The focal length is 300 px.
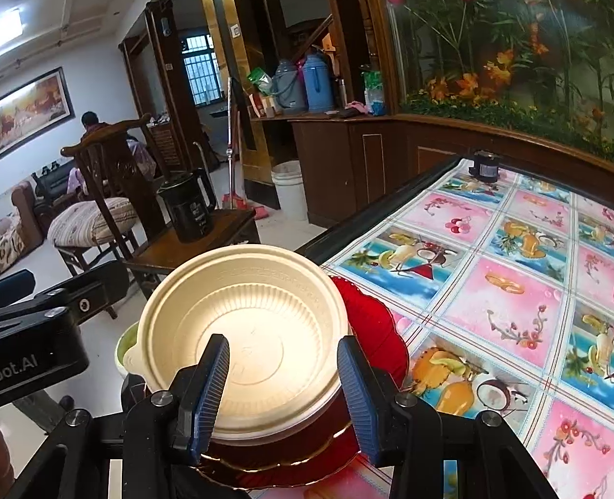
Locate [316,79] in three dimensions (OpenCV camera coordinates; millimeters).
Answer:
(72, -962, 1498)

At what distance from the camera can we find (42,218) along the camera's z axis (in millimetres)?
2903

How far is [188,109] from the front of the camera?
10.655 feet

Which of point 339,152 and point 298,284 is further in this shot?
point 339,152

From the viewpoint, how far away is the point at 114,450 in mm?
55

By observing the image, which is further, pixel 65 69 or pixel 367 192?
pixel 65 69

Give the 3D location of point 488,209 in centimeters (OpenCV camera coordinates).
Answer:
(31.2, -7.3, 44.4)

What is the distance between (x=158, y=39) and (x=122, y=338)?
11.646 feet

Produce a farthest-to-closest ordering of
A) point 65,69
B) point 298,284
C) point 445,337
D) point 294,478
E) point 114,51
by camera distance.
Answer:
point 114,51
point 65,69
point 445,337
point 298,284
point 294,478

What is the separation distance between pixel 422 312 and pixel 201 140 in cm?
380.1

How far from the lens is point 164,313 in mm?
199

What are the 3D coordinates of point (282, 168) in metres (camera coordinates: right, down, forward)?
(-0.166, -0.575, 2.071)

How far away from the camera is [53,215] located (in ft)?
9.713

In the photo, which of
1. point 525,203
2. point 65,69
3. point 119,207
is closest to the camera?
point 525,203

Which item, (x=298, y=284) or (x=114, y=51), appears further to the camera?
(x=114, y=51)

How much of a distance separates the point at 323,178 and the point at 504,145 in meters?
1.045

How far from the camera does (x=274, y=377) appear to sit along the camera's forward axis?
0.648ft

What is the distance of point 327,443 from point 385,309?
0.114 metres

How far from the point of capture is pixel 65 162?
336.9 cm

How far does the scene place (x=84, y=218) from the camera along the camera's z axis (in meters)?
1.242

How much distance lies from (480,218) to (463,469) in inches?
17.57

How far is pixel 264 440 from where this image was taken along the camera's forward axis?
142 millimetres

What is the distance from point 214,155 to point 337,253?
373.8 centimetres
